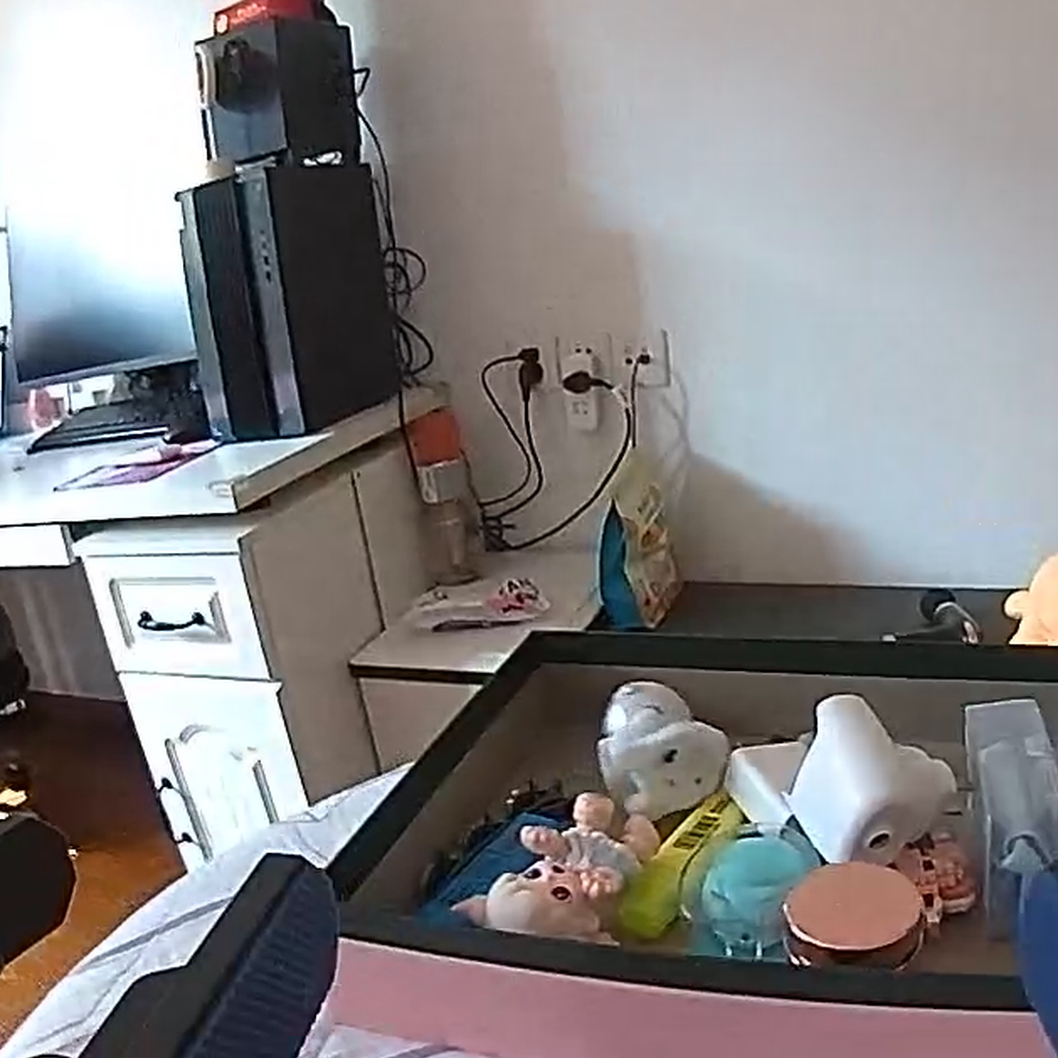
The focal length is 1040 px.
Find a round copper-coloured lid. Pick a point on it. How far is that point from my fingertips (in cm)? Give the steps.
Where the fingertips would meet: at (680, 887), depth ≈ 12.9 cm
Round copper-coloured lid: at (845, 909), depth ≈ 32.1 cm
Forward = object depth - fingertip depth = 32.1 - 12.9 = 19.2 cm
Right of the fingertips ≈ 5.5 cm
Down from the fingertips ≈ 6.3 cm
Straight-line distance = √(forward² + right² + down²) = √(19.2² + 5.5² + 6.3²) = 20.9 cm
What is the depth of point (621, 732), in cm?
45.0
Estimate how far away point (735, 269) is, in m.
1.43
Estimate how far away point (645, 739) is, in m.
0.45
